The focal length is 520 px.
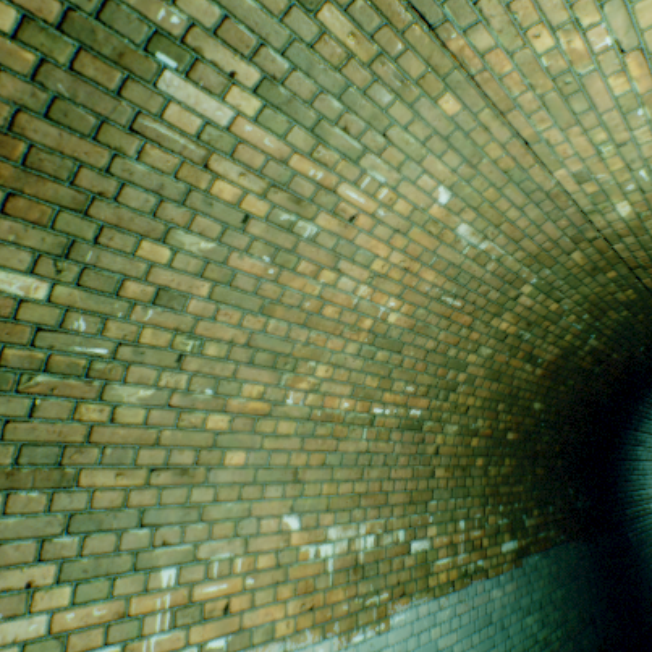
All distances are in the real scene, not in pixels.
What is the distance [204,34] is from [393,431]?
2847mm

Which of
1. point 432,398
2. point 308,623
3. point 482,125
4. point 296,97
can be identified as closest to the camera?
point 296,97

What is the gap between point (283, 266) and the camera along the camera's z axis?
2.75 m

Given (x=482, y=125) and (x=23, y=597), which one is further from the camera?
(x=482, y=125)

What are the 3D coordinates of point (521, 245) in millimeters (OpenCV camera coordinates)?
(1423, -582, 3545)

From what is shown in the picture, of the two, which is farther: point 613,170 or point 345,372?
point 345,372

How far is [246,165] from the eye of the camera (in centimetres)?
233

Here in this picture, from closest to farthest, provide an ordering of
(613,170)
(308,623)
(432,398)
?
(613,170) → (308,623) → (432,398)

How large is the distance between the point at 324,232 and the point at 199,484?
4.75 feet

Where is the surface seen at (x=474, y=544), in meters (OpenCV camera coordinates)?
(1.40, 2.02, 4.65)

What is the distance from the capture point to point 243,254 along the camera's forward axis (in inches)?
102

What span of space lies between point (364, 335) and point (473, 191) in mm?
1129

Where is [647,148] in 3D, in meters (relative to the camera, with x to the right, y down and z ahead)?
(1.73, -0.96, 2.53)

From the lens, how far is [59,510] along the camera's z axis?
234 cm

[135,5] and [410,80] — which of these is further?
[410,80]

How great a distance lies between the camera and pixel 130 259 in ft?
7.59

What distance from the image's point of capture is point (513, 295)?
403 centimetres

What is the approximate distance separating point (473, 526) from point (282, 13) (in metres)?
4.36

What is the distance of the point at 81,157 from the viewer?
2.03 m

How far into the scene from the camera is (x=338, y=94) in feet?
7.30

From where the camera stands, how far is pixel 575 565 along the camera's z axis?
20.6 ft

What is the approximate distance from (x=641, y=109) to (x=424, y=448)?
2.89 metres

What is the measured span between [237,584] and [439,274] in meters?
2.19
